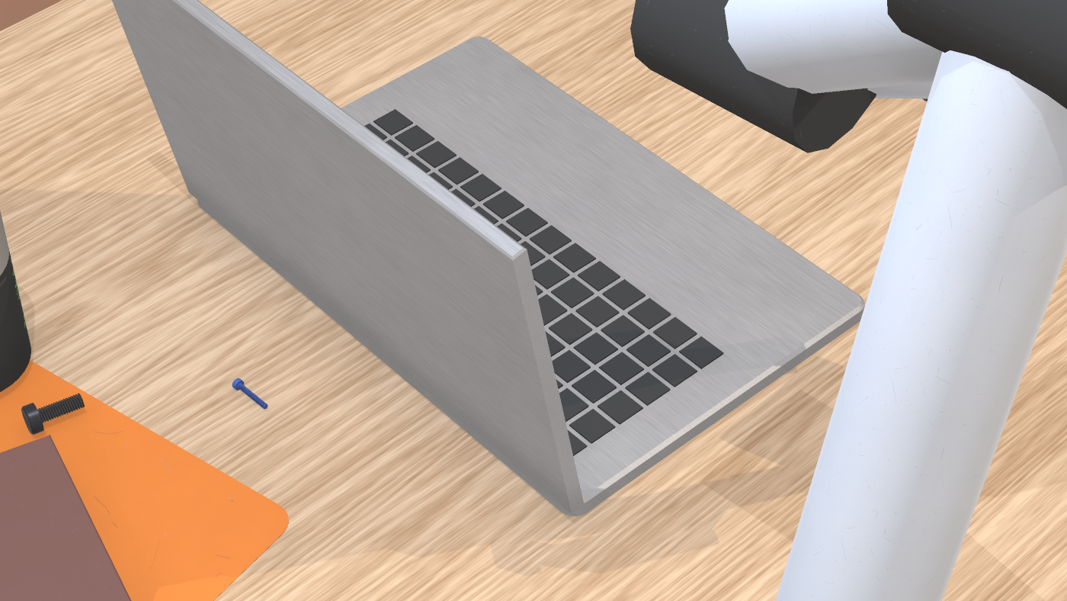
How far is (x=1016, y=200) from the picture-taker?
24.21 inches

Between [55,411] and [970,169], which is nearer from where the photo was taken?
[970,169]

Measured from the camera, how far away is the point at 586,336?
43.87 inches

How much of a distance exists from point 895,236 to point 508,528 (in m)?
0.429

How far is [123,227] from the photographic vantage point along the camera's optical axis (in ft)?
3.909

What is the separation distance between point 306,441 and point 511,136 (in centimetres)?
24.4

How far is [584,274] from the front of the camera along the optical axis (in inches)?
45.13

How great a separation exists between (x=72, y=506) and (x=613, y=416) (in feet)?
0.866

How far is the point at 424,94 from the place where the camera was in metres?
1.256

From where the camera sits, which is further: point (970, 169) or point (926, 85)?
point (926, 85)

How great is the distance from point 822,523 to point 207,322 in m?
0.518

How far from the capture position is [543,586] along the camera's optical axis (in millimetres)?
1013

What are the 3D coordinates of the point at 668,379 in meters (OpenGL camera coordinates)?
(0.068, -0.040, -1.091)

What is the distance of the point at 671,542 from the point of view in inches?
40.63

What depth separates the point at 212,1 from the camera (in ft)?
4.399

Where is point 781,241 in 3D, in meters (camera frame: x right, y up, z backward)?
(0.135, 0.032, -1.184)

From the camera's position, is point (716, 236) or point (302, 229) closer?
point (302, 229)
